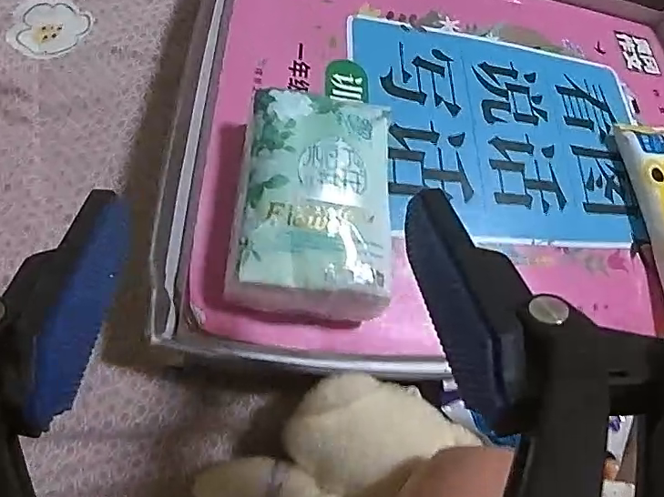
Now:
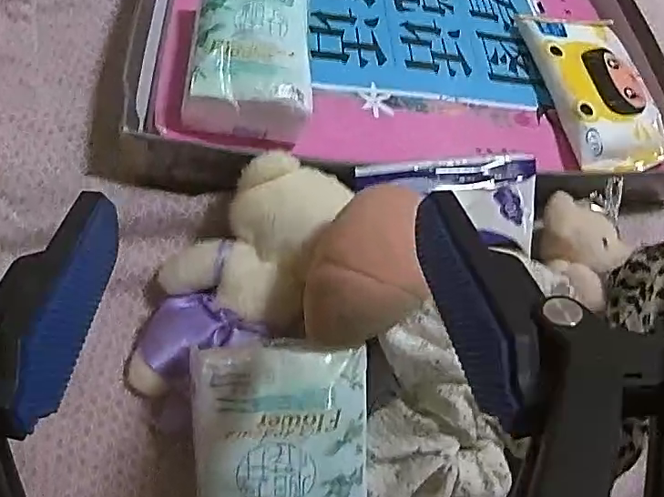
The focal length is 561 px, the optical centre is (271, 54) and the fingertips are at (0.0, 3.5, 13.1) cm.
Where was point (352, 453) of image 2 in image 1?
out of view
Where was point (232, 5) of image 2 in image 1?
[296, 143]
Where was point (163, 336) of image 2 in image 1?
out of view
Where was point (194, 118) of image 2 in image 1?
[241, 296]
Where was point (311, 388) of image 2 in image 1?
out of view
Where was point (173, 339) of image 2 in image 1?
out of view
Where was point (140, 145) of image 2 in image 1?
[175, 353]
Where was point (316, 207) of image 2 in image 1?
[394, 441]
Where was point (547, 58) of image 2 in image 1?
[648, 185]
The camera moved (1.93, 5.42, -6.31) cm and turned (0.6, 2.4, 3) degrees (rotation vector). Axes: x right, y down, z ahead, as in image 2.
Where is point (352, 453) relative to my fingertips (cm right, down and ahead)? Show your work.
Same point in image 1: out of view, so can't triangulate
Depth by eye ≈ 14.6 cm
Right of the camera ≈ 2.6 cm
Down from the camera ≈ 12.9 cm
Offset = (right, down, depth) - fingertips = (2.6, 12.9, 14.6) - (0.0, 3.5, 13.1) = (2.6, 9.4, 1.5) cm
Between the fingers? no
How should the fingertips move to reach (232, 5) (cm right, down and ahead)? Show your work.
Same point in image 1: (296, 143)
Lens distortion: small
Corrected for the turn = (296, 143) rotated by (-0.6, -2.4, -3) degrees = (277, 148)
Shift in y = 148 - 5 = 143 px
Pixels from centre = 148 - 54 = 94 px
Depth = (focal length * move down - pixels from centre * move ahead) / shift = (561 * 5.42 - 94 * (-6.31)) / 143 = (3040.62 - (-593.14)) / 143 = 3633.76 / 143 = 25.4 cm
Right of the camera = (x - centre x) * depth / focal length = (232 - 271) * 25.4 / 561 = -1.8 cm
Down from the camera = (y - centre y) * depth / focal length = (5 - 54) * 25.4 / 561 = -2.2 cm
Offset = (right, down, depth) - fingertips = (-1.8, -2.2, 25.4) - (0.0, 3.5, 13.1) = (-1.8, -5.7, 12.3) cm
Between the fingers? no
